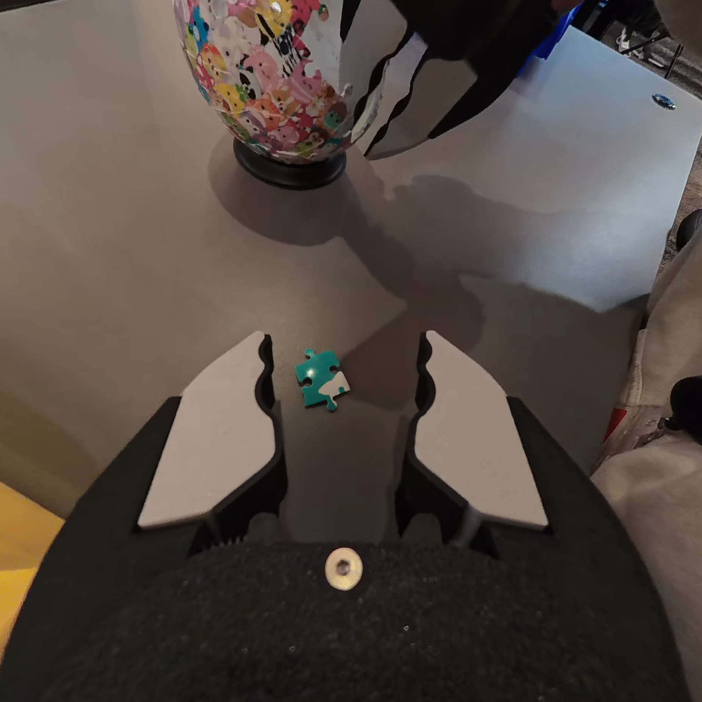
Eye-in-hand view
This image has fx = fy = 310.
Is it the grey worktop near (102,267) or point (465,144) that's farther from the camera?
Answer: Point (465,144).
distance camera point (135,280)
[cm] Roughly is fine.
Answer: 19 cm.
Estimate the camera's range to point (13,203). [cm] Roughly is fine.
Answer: 19 cm.
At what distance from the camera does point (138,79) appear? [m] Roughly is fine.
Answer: 0.26 m.
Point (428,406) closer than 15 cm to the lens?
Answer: Yes.
